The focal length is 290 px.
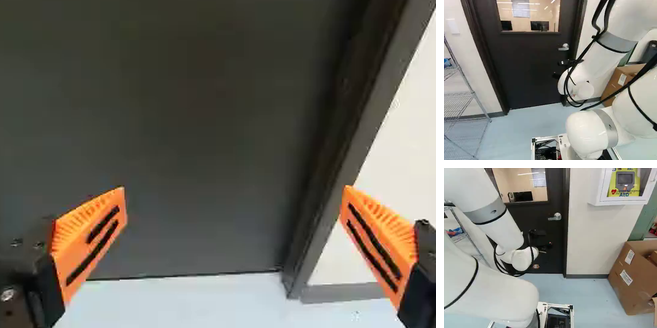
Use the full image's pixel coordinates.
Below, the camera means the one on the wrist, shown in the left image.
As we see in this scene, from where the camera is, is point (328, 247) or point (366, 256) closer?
point (366, 256)

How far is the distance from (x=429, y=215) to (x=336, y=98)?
0.39 metres

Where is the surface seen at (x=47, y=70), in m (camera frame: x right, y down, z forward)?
(-0.273, -0.150, 0.452)

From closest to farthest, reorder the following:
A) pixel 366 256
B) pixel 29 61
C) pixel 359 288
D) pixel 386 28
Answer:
pixel 366 256, pixel 386 28, pixel 29 61, pixel 359 288

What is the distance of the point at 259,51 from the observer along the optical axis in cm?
43.2

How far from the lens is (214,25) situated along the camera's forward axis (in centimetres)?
40.4

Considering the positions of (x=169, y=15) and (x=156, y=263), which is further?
(x=156, y=263)

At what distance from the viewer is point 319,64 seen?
449 millimetres

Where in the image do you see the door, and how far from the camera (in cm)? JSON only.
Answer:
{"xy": [94, 43], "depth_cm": 42.2}

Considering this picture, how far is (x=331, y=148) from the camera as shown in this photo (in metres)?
0.52

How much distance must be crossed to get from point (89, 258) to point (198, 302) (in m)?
0.87

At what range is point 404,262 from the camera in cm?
12.2

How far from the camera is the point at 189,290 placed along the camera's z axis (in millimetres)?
970

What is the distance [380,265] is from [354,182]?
0.43 meters

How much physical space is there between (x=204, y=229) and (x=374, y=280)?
523 mm

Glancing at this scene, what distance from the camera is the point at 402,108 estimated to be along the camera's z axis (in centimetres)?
43.2

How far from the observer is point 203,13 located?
0.39m

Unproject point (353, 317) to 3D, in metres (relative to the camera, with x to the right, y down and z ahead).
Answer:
(0.406, 0.456, 0.906)
